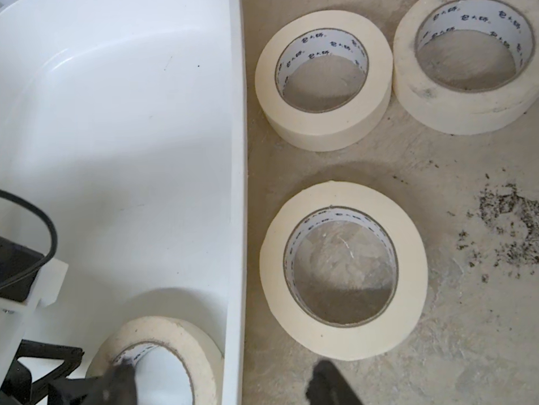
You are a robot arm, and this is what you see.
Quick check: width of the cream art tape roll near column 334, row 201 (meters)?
Maybe 0.115 meters.

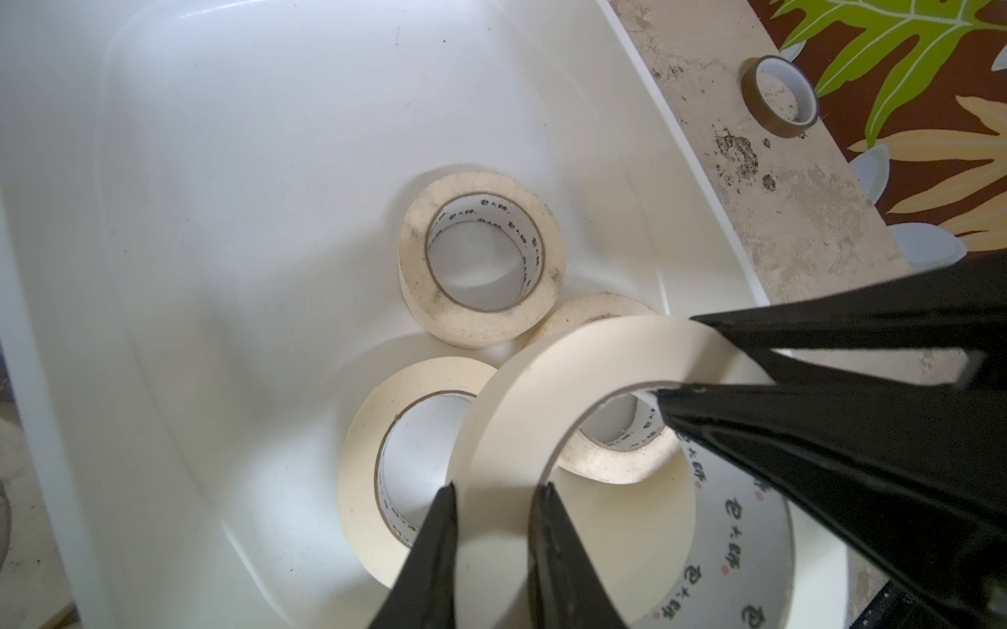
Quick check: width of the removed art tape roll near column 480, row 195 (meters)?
Maybe 0.111 meters.

